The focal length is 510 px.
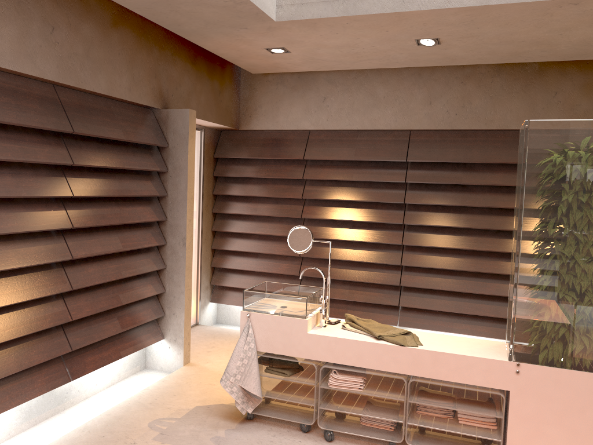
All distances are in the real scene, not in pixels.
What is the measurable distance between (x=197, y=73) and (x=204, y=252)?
70.1 inches

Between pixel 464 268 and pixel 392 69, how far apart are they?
191 centimetres

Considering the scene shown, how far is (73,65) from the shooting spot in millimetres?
3120

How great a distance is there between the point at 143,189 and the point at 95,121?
2.10 feet

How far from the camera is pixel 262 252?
516 centimetres

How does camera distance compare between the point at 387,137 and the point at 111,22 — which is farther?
the point at 387,137

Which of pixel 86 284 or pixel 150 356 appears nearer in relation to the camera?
pixel 86 284

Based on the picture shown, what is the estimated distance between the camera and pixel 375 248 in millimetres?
4832

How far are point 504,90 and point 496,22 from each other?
1340 millimetres

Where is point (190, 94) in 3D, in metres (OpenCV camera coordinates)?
(-0.90, -1.08, 4.36)

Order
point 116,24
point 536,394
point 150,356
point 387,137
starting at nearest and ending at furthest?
point 536,394
point 116,24
point 150,356
point 387,137

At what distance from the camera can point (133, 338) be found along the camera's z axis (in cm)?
378

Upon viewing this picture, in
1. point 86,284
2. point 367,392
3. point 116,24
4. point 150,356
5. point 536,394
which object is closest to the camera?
point 536,394

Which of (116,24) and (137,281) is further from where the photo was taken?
(137,281)

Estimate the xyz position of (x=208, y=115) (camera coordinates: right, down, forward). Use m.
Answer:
(-0.80, -0.97, 4.66)

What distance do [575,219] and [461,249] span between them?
2169 mm

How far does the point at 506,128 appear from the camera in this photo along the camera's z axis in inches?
173

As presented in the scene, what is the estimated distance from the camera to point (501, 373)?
8.53 ft

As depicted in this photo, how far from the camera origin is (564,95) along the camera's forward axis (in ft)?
13.9

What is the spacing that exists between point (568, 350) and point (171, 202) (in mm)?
2847

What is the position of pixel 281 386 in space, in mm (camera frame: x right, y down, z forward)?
(-93, 1025, 3218)

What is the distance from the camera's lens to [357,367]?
2906 mm

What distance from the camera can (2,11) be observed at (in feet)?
8.68
